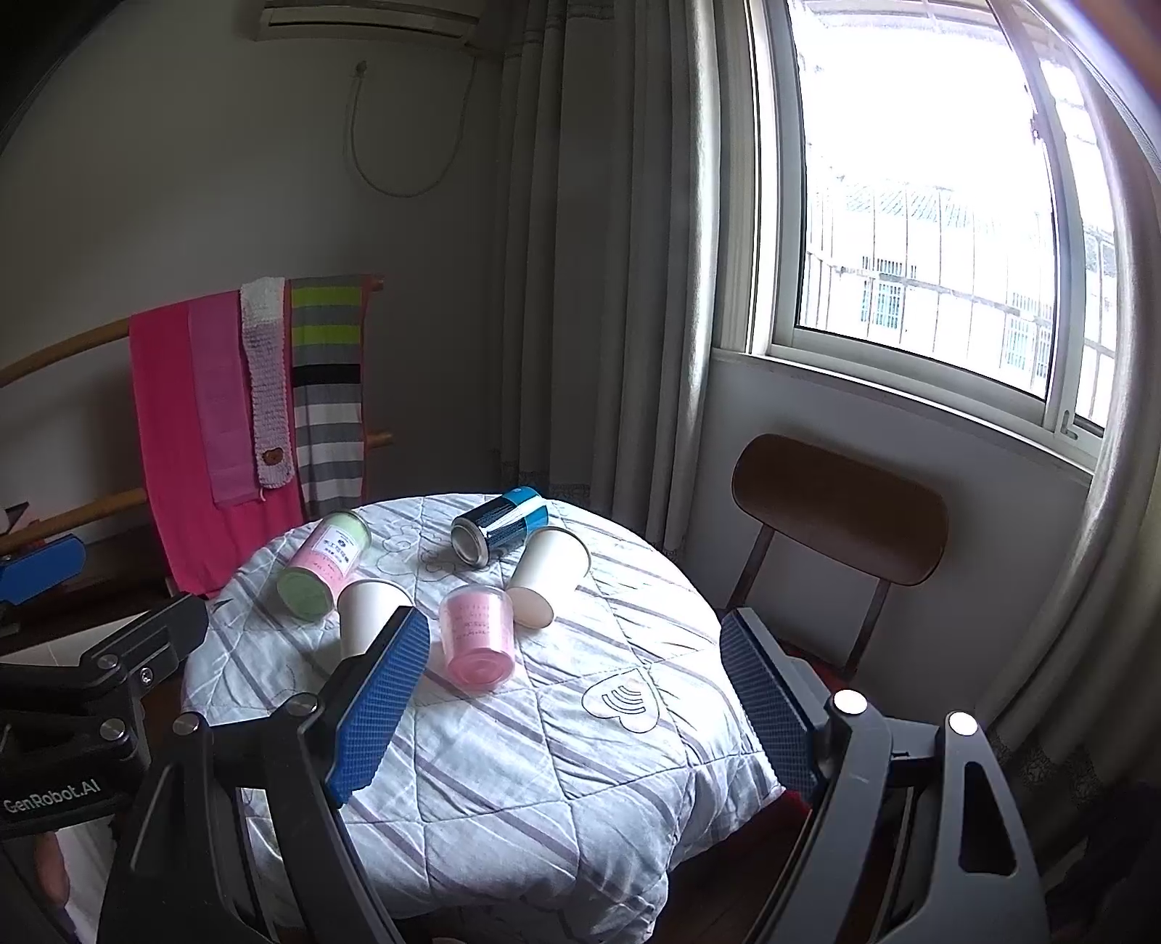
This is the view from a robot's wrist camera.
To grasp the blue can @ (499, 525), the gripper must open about 6 cm.
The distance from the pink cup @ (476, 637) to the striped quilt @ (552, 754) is 10 cm.
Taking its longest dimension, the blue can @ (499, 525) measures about 12 cm.
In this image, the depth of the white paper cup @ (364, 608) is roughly 33 cm.
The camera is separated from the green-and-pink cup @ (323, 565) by 38 cm.
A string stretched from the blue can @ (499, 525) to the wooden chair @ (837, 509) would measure 59 cm.
